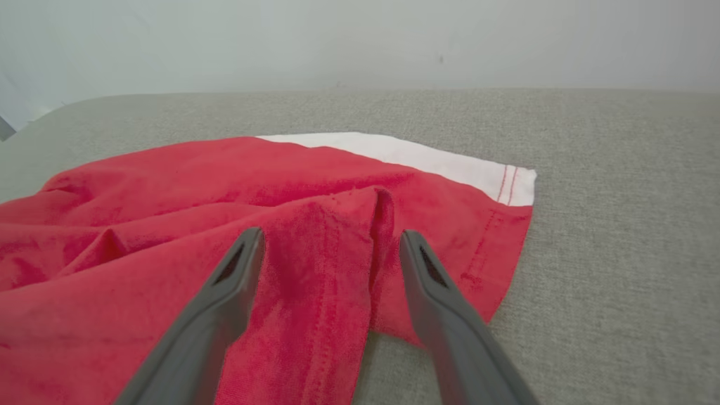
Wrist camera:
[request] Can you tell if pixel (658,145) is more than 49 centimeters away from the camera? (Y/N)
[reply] N
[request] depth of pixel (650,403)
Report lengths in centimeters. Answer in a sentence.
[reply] Pixel (650,403) has a depth from the camera of 13.0 centimeters.
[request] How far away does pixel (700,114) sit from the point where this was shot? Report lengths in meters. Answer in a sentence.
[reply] Along the camera's viewing axis, pixel (700,114) is 0.218 meters out.
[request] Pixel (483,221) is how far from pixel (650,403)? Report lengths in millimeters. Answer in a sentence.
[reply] A string stretched from pixel (650,403) to pixel (483,221) would measure 91 millimeters.
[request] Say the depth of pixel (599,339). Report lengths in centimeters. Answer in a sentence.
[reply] Pixel (599,339) lies at roughly 14.6 centimeters from the camera.
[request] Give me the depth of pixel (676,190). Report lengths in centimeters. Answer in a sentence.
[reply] The camera is separated from pixel (676,190) by 18.4 centimeters.
